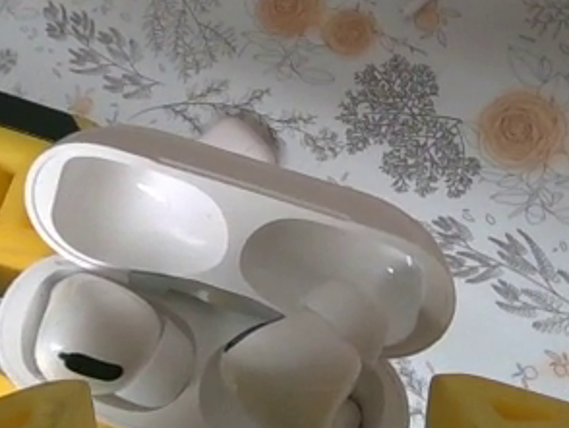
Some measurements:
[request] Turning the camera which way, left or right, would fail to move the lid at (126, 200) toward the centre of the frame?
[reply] right
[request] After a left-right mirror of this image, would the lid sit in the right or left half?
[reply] right
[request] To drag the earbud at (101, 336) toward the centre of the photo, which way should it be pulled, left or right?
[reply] right
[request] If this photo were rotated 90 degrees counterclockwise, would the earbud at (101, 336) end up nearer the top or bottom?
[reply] bottom
